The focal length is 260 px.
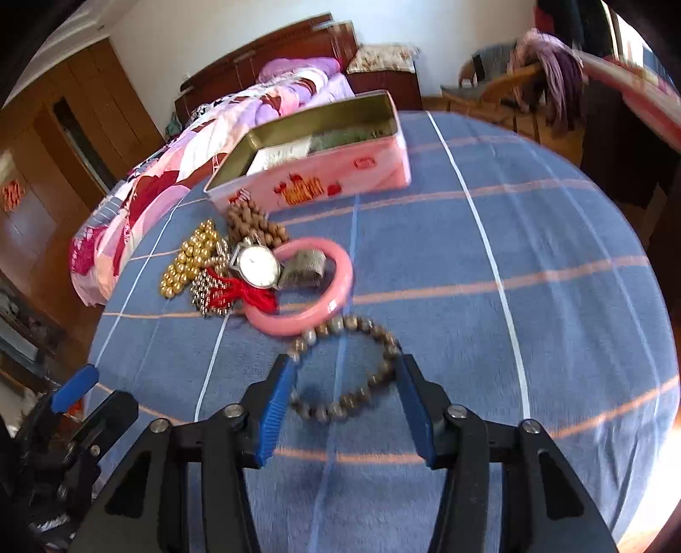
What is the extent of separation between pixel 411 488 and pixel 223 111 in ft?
5.531

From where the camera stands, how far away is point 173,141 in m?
1.539

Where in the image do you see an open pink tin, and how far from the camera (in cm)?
(319, 183), 21.1 cm

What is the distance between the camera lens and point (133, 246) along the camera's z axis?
545 mm

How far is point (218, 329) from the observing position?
0.173 meters

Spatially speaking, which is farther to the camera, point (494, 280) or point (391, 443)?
point (494, 280)

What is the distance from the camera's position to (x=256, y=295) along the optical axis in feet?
0.529

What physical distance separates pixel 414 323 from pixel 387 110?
0.272 metres

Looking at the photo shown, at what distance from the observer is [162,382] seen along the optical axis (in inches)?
6.26

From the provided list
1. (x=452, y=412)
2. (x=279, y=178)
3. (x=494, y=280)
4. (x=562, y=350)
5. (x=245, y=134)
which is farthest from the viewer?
(x=245, y=134)

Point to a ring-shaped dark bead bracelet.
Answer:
[385,336]

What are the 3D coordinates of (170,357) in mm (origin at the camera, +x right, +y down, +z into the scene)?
(-139, 52, 171)

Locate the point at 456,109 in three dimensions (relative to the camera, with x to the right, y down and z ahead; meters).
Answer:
(0.585, -0.946, 1.015)

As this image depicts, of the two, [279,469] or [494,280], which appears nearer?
[279,469]

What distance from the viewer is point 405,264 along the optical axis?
16.0 centimetres

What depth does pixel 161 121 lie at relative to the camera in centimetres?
219.3

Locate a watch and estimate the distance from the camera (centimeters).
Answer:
(258,266), 16.7 centimeters

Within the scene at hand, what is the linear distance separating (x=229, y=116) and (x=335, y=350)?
1.017 metres

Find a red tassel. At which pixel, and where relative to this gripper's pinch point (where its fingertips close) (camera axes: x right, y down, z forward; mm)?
(243,294), offset (-66, -36, 31)

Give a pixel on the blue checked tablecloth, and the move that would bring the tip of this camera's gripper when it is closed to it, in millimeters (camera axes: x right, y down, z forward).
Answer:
(490,264), offset (88, -54, 11)

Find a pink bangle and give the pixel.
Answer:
[336,294]

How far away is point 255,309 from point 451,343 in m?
0.118

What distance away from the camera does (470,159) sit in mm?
201
